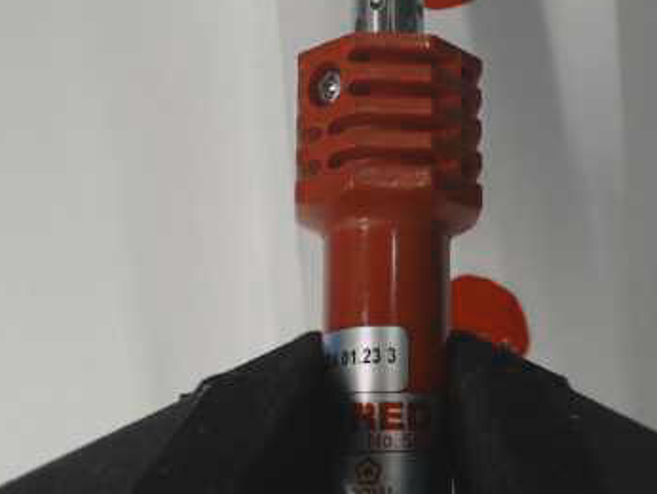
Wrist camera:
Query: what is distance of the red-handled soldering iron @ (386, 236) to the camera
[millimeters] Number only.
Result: 152
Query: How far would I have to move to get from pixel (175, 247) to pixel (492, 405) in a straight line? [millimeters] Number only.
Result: 113
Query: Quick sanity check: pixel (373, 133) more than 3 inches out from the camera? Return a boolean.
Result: true
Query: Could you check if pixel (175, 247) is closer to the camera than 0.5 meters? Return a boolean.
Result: true
